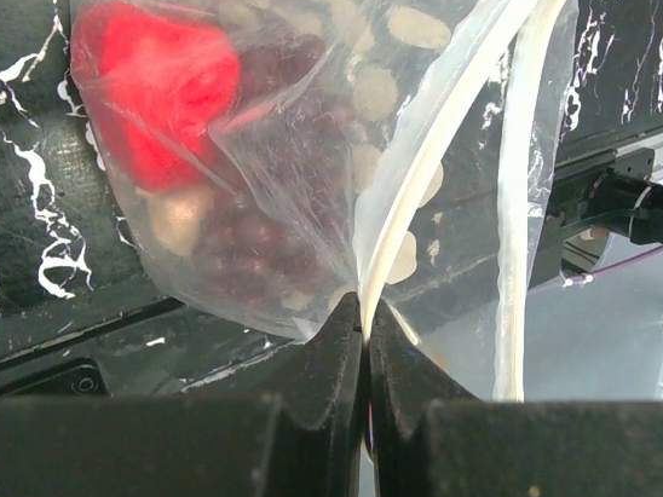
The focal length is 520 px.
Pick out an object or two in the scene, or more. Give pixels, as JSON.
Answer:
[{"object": "zip-top bag", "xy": [281, 128]}]

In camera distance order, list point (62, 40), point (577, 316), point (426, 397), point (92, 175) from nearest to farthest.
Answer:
1. point (426, 397)
2. point (62, 40)
3. point (92, 175)
4. point (577, 316)

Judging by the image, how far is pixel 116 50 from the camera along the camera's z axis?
0.262 meters

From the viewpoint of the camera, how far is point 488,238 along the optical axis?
49.3 centimetres

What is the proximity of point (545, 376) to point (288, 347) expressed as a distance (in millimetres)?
392

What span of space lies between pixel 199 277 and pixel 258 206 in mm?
61

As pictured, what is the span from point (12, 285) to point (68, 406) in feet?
1.027

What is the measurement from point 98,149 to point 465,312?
360mm

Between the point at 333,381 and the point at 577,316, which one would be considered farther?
the point at 577,316

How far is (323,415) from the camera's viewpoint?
0.068 metres

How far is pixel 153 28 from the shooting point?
10.29 inches

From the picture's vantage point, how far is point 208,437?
3.3 cm

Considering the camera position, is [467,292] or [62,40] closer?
[62,40]

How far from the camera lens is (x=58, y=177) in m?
0.295

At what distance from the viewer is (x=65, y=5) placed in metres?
0.269

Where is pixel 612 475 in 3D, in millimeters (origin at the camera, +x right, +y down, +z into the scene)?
(17, 13, 30)

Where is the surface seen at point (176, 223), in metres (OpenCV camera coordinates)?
(-0.091, -0.015, 0.318)

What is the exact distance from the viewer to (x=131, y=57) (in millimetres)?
261
